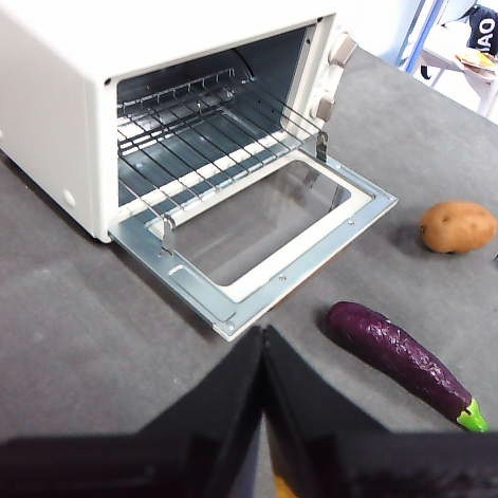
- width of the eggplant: 4.0 cm
